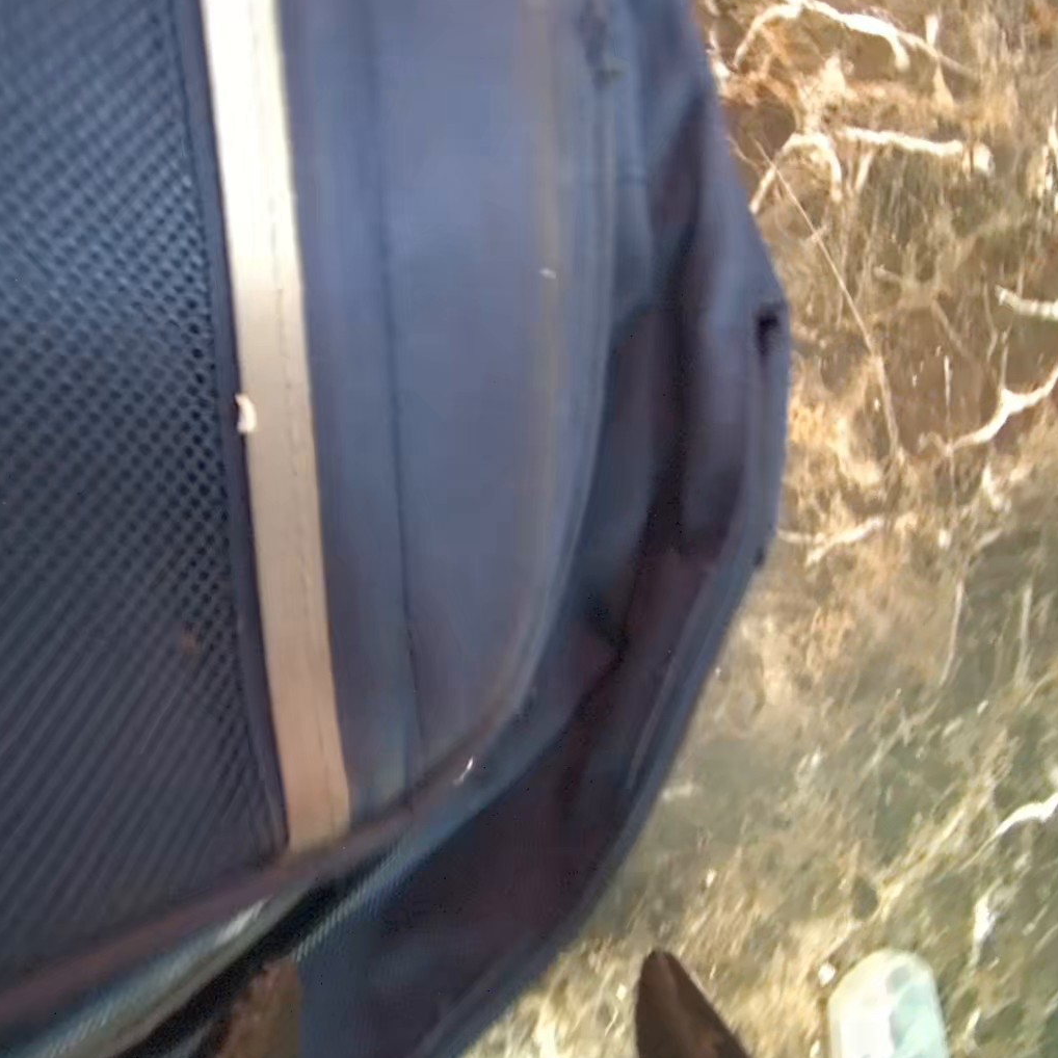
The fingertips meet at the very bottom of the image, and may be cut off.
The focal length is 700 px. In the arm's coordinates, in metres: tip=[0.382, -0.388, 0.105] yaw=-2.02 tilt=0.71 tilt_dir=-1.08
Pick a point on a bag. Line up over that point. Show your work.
Bag: at (137, 394)
Going straight down, the gripper lands at: (295, 847)
Error right in the picture ≈ -0.041 m
Error up in the picture ≈ 0.077 m
Picture right, in the arm's axes = (cos(yaw), sin(yaw)) = (cos(-2.02), sin(-2.02)) = (-0.434, -0.901)
Picture up, in the arm's axes = (-sin(yaw), cos(yaw)) = (0.901, -0.434)
Move = error right · picture right + error up · picture up = -0.041 · (-0.434, -0.901) + 0.077 · (0.901, -0.434) = (0.087, 0.004) m
Target = tip + move = (0.382, -0.388) + (0.087, 0.004) = (0.469, -0.384) m
Distance to move = √(0.087² + 0.004²) = 0.087 m
Lined up before the move (within 0.02 m)? 0.087 ≥ 0.02, so no
